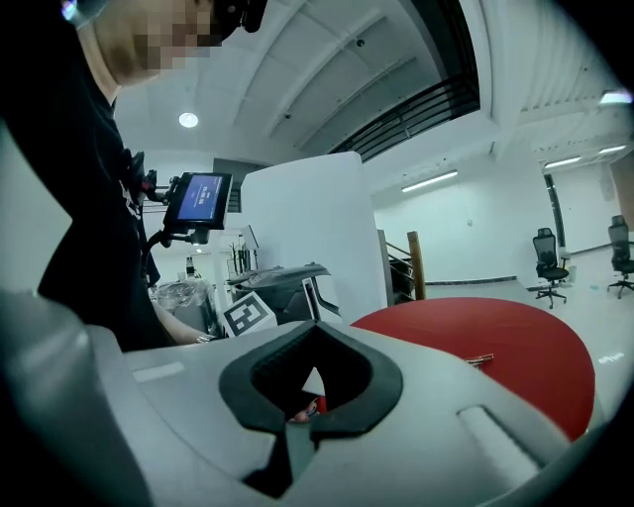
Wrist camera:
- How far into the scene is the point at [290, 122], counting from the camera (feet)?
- about 14.3 feet
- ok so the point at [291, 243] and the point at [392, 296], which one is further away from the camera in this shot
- the point at [291, 243]
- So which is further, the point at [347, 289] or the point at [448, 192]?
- the point at [448, 192]
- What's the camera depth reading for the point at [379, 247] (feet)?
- about 4.1 feet
